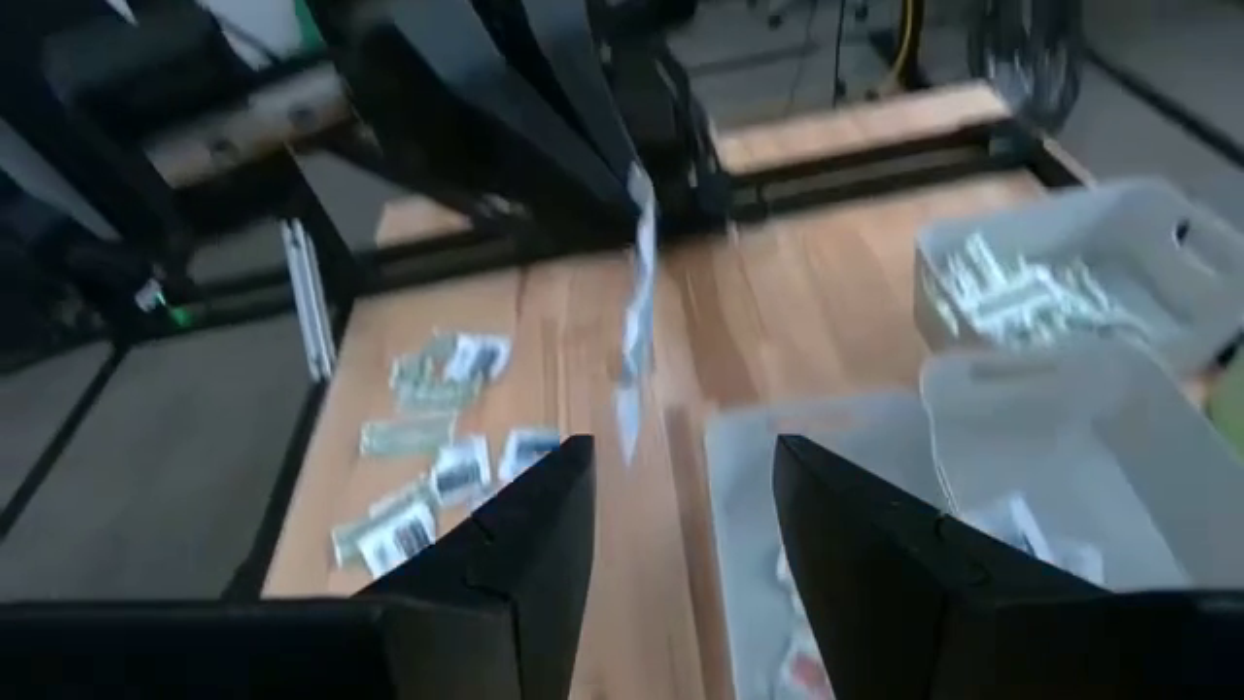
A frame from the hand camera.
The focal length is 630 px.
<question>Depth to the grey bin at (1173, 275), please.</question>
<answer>475 millimetres.</answer>
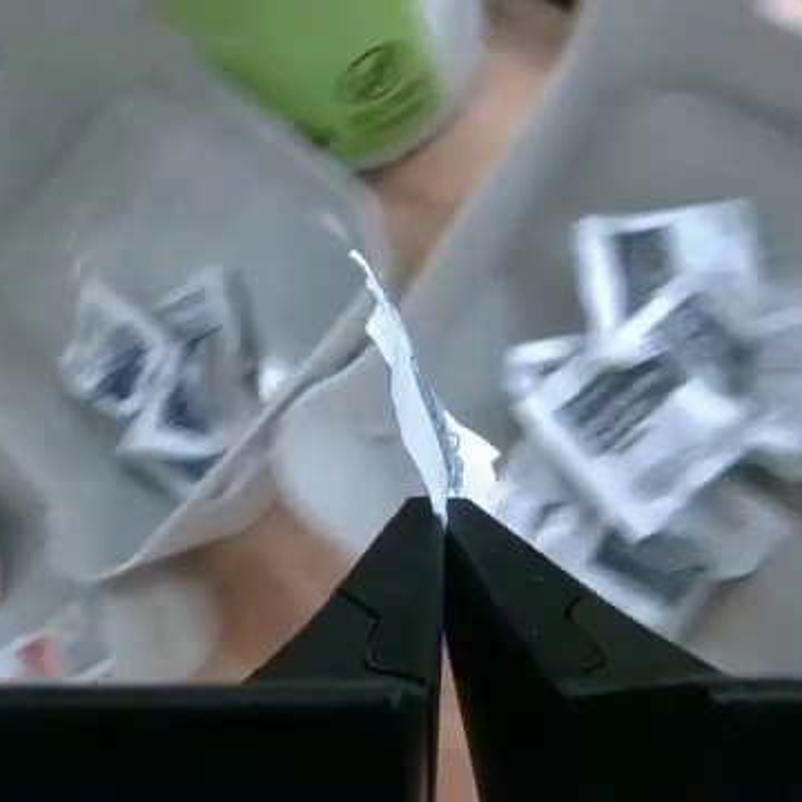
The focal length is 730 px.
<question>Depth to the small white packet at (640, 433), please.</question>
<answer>222 millimetres.</answer>
